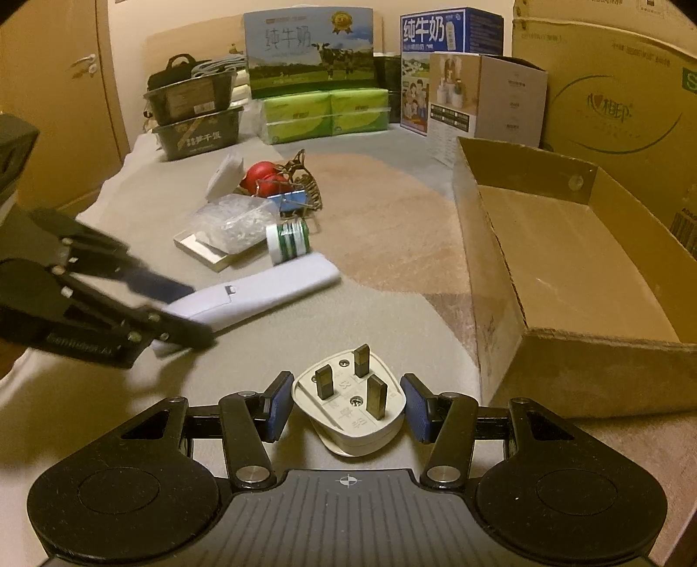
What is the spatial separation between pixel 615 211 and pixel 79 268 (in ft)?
1.719

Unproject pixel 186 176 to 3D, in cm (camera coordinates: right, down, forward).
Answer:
(-26.9, -21.0, 47.2)

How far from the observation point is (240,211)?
0.265 metres

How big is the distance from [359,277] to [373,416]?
0.140 metres

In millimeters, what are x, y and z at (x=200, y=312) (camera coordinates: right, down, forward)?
(-94, 7, 195)

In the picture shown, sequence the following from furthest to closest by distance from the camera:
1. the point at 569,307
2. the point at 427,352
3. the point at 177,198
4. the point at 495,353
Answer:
the point at 177,198
the point at 569,307
the point at 427,352
the point at 495,353

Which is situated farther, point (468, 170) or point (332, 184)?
point (332, 184)

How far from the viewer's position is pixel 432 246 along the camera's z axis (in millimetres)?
275

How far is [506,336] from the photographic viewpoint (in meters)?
0.133

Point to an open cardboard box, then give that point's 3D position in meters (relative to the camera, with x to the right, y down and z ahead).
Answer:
(566,262), at (0.206, -0.037, 0.253)

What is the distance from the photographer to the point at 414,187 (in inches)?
14.88

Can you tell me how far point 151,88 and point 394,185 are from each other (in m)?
1.504

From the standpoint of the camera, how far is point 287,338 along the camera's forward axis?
20.1 centimetres

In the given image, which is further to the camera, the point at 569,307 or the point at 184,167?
the point at 184,167

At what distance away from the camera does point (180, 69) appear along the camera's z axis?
1103 mm

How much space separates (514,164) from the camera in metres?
0.349

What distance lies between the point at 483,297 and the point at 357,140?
1.573 feet

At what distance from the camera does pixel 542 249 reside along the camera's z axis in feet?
0.881

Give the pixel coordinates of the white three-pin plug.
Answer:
(349, 406)
